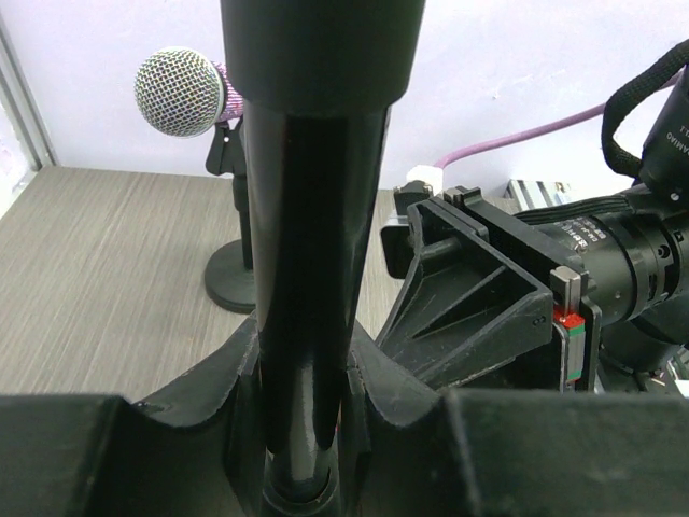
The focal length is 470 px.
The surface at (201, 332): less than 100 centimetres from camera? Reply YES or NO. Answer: YES.
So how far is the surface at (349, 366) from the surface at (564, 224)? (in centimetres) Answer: 15.7 centimetres.
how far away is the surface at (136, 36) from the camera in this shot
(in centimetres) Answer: 55.5 centimetres.
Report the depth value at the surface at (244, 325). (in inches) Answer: 4.6 inches.
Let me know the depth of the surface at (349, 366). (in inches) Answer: 3.8 inches.
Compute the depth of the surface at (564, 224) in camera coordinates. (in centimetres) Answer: 21.5 centimetres.
